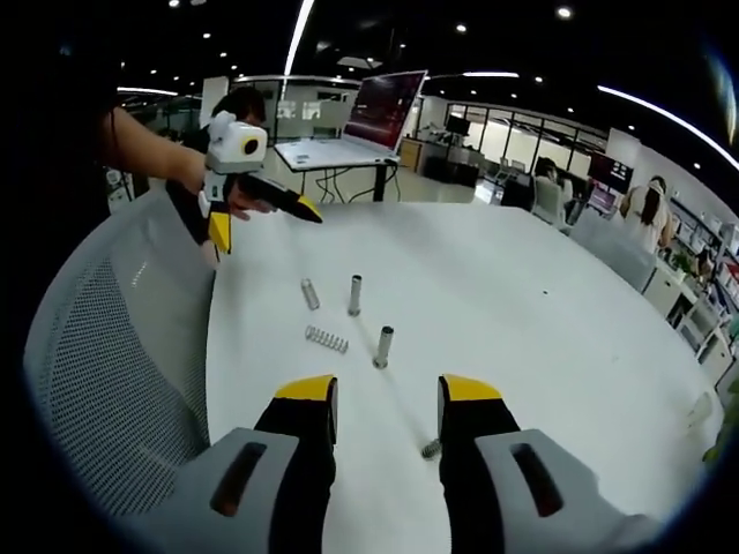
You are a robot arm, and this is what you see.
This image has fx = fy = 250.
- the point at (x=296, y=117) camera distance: 455.7 cm.
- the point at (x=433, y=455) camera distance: 17.5 cm.
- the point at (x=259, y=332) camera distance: 26.6 cm.
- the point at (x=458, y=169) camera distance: 473.9 cm.
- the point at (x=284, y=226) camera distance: 50.6 cm.
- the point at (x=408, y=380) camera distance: 24.5 cm.
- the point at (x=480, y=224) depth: 69.6 cm.
